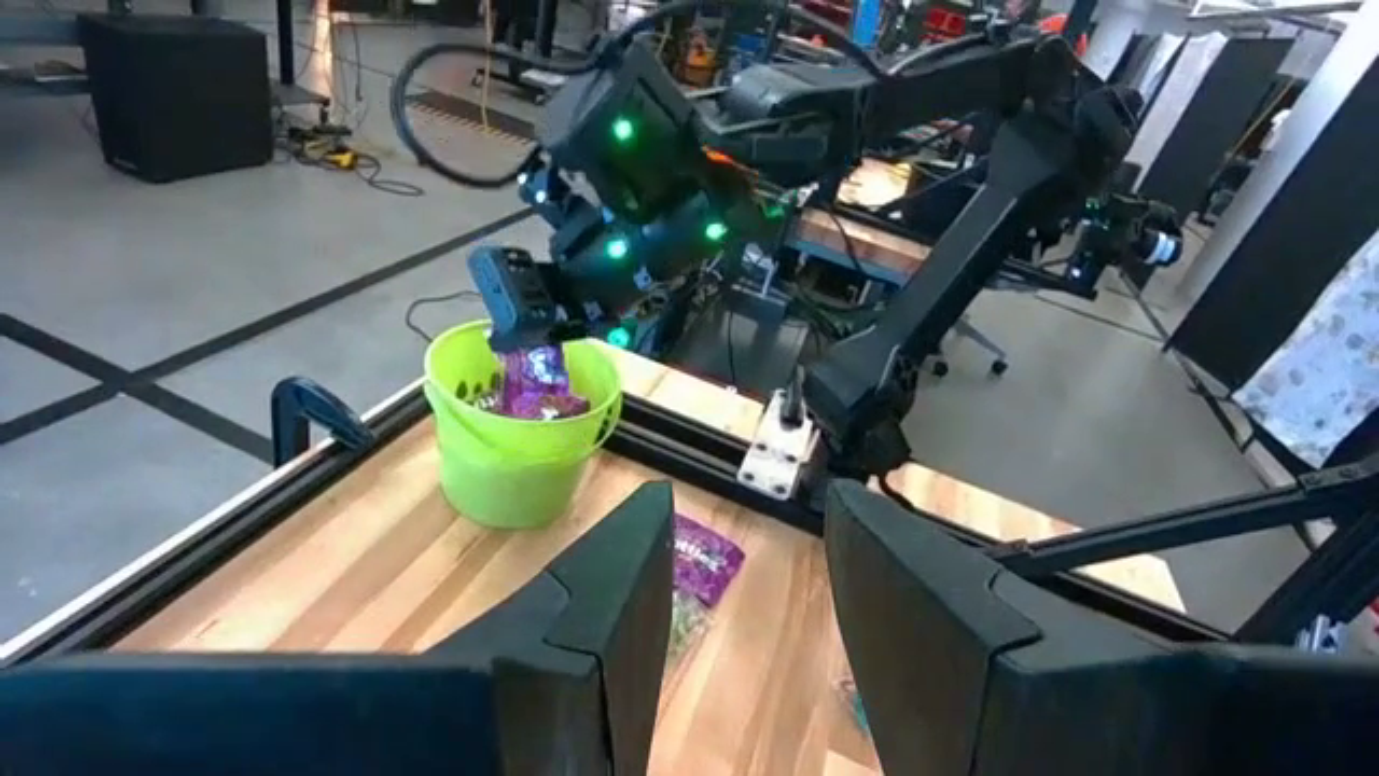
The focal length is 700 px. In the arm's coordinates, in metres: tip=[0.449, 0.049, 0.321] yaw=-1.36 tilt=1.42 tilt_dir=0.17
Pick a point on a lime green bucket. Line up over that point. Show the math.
Lime green bucket: at (513, 460)
Going straight down, the gripper lands: below the image
Gap right in the image ≈ -0.087 m
Gap up in the image ≈ 0.323 m
Image right, in the arm's axes = (cos(yaw), sin(yaw)) = (cos(-1.36), sin(-1.36)) = (0.209, -0.978)
Image up, in the arm's axes = (-sin(yaw), cos(yaw)) = (0.978, 0.209)
Move = gap right * image right + gap up * image up = -0.087 * (0.209, -0.978) + 0.323 * (0.978, 0.209) = (0.298, 0.153) m
Target = tip + move = (0.449, 0.049) + (0.298, 0.153) = (0.747, 0.202) m
Distance to move = sqrt(0.298^2 + 0.153^2) = 0.335 m
Lined up already (within 0.02 m)? 0.335 >= 0.02, so no
